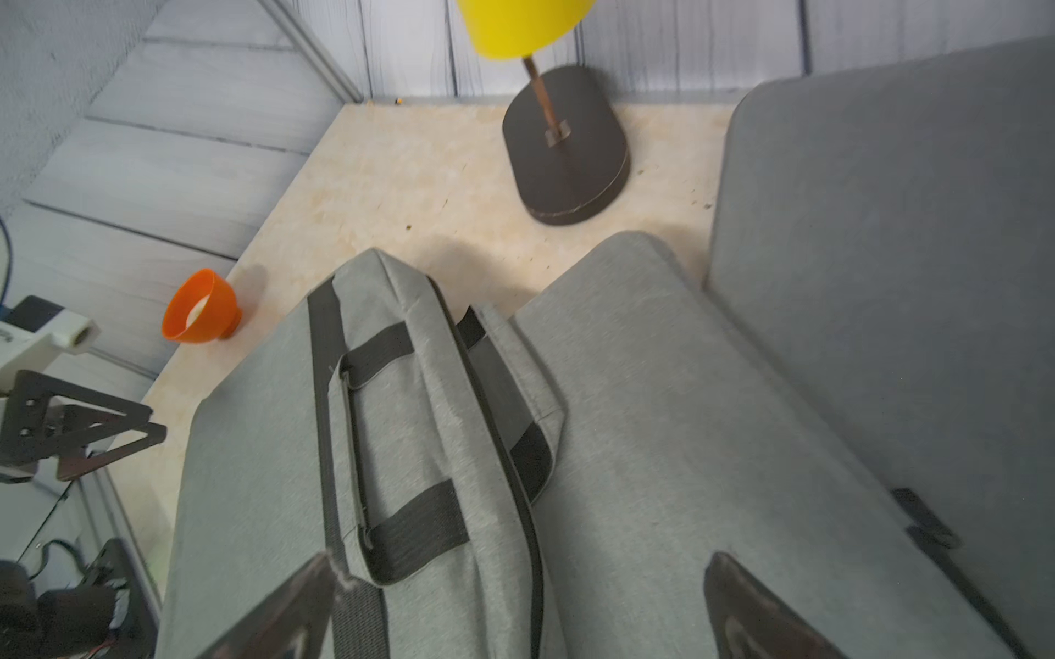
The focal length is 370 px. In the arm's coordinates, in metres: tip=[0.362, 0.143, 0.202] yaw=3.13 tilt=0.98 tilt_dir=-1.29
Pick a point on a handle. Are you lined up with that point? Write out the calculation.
Handle: at (394, 457)
Where the gripper would land if lowered straight down: (613, 547)
Gap right in the image ≈ -0.134 m
Gap up in the image ≈ 0.046 m
Image right, in the arm's axes = (cos(yaw), sin(yaw)) = (cos(3.13), sin(3.13)) = (-1.000, 0.012)
Image up, in the arm's axes = (-sin(yaw), cos(yaw)) = (-0.012, -1.000)
Move = gap right × image right + gap up × image up = -0.134 × (-1.000, 0.012) + 0.046 × (-0.012, -1.000) = (0.133, -0.048) m
New position = tip + move = (0.362, 0.143) + (0.133, -0.048) = (0.495, 0.095) m
Length of the move = √(0.133² + (-0.048)²) = 0.141 m
Lined up (within 0.02 m)? 0.141 ≥ 0.02, so no
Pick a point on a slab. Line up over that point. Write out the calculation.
Slab: at (886, 256)
Where the gripper would land if lowered straight down: (613, 547)
Gap right in the image ≈ 0.168 m
Gap up in the image ≈ 0.144 m
Image right, in the arm's axes = (cos(yaw), sin(yaw)) = (cos(3.13), sin(3.13)) = (-1.000, 0.012)
Image up, in the arm's axes = (-sin(yaw), cos(yaw)) = (-0.012, -1.000)
Move = gap right × image right + gap up × image up = 0.168 × (-1.000, 0.012) + 0.144 × (-0.012, -1.000) = (-0.170, -0.142) m
New position = tip + move = (0.362, 0.143) + (-0.170, -0.142) = (0.192, 0.001) m
Length of the move = √((-0.170)² + (-0.142)²) = 0.222 m
Already lined up (within 0.02 m)? 0.222 ≥ 0.02, so no
